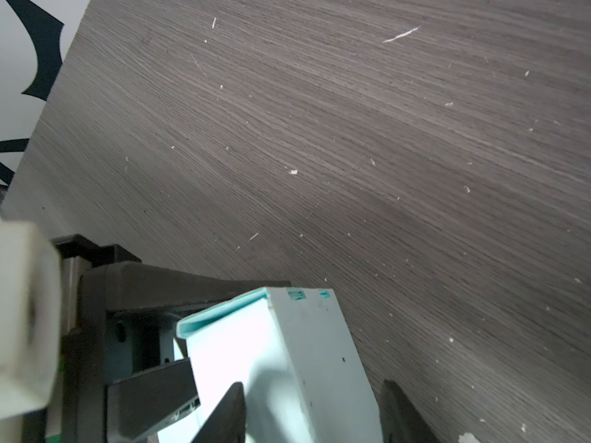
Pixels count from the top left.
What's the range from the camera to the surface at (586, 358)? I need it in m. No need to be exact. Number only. 0.13
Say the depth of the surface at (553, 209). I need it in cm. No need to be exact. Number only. 14
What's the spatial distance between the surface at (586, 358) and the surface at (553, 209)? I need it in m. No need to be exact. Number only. 0.07
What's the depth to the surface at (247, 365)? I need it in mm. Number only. 102
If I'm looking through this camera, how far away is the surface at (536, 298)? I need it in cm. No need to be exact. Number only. 14
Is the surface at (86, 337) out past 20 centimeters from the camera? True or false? false
